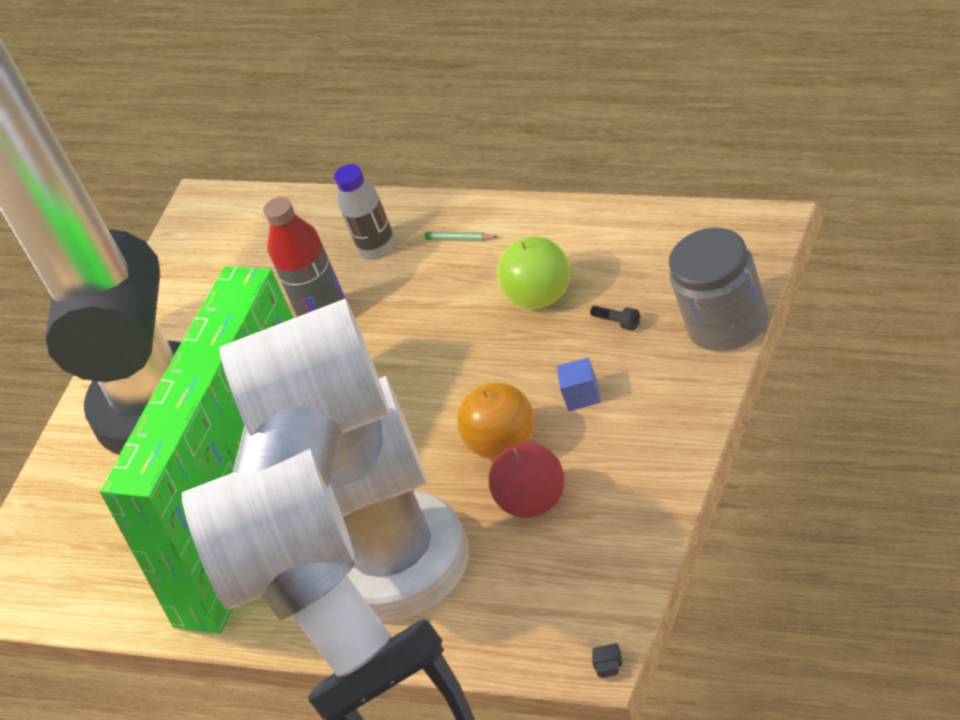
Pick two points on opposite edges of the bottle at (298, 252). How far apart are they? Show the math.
Actual size ≈ 5.5 cm
Opposite edges: (273, 264), (321, 243)
Size in pixels = √((321 - 273)² + (264 - 243)²) = 52 px
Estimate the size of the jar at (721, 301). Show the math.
Actual size ≈ 12.3 cm
Opposite edges: (698, 230), (737, 347)
Size in pixels = √((737 - 698)² + (347 - 230)²) = 123 px
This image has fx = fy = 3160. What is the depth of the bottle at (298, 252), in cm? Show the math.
Distance = focal length × actual size / size in pixels = 3160 × 5.5 / 52 = 334.2 cm
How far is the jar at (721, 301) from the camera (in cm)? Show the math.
Distance = focal length × actual size / size in pixels = 3160 × 12.3 / 123 = 316.0 cm
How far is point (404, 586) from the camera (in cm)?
302.3
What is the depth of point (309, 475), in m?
2.69
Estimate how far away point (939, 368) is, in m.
4.28
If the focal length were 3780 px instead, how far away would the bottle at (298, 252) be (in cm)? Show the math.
Distance = focal length × actual size / size in pixels = 3780 × 5.5 / 52 = 399.8 cm
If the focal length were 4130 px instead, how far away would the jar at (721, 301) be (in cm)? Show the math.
Distance = focal length × actual size / size in pixels = 4130 × 12.3 / 123 = 413.0 cm
